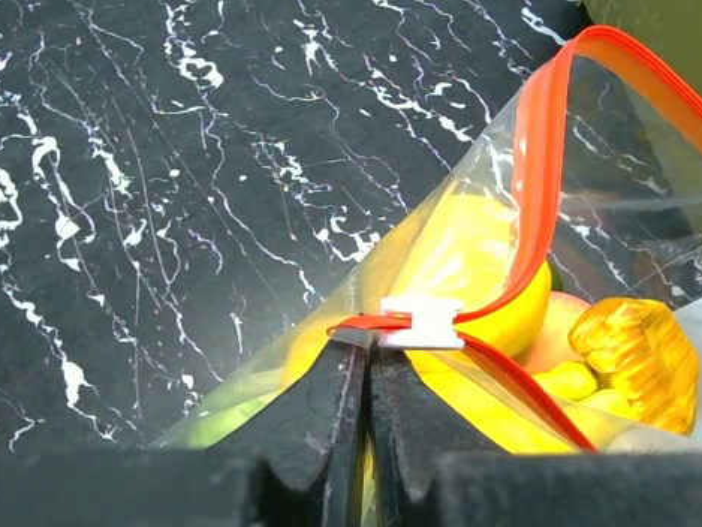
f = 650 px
Which one is more in the foreground, pixel column 63, row 285 or pixel column 286, row 74?
(1) pixel column 286, row 74
(2) pixel column 63, row 285
Answer:
2
How far is pixel column 105, row 92 from me, looking through this camera?
(1) 9.5 in
(2) 40.1 in
(3) 82.2 in
(4) 19.6 in
Answer:
4
Going by depth from the camera, is pixel column 187, row 309 the nearer one relative to pixel column 448, row 107?
(1) Yes
(2) No
Answer:
1
Where along the depth axis is pixel column 75, row 216, counting from the camera?
(1) 17.4 in
(2) 8.0 in
(3) 1.7 in
(4) 3.6 in
Answer:
1
Work out how far pixel column 105, row 92 is from pixel column 75, row 216.
(1) 0.8 in
(2) 2.5 in
(3) 1.4 in
(4) 4.4 in
Answer:
4
Given 8 in, is pixel column 214, row 267 nearer the camera than that?
(1) No
(2) Yes
Answer:
1
How distant is pixel column 448, row 107 from pixel column 214, row 267?
(1) 33.1 in
(2) 16.4 in
(3) 8.1 in
Answer:
3
